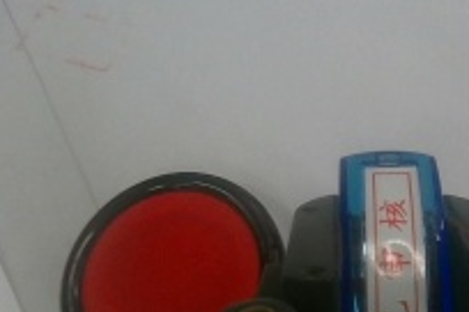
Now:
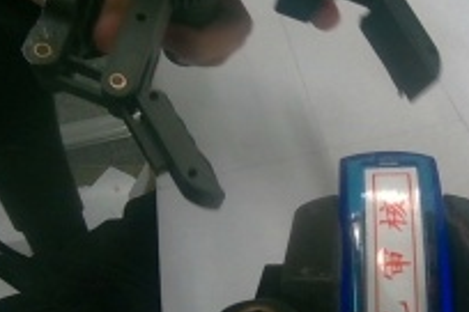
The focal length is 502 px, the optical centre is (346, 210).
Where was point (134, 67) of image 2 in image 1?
moved
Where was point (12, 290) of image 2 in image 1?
out of view
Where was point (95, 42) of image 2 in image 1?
moved
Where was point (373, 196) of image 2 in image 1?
moved
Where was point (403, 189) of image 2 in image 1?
moved
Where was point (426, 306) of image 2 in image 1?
moved
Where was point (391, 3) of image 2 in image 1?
moved
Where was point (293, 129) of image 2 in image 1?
out of view
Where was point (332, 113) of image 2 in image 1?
out of view
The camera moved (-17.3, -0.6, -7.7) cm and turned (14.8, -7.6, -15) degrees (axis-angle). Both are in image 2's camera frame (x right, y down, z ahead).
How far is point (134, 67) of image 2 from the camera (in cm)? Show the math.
Same point in image 1: it moved, so can't triangulate
Estimated depth ~ 15.0 cm
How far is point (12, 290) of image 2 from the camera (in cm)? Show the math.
Same point in image 1: out of view, so can't triangulate
Estimated depth ~ 30.9 cm
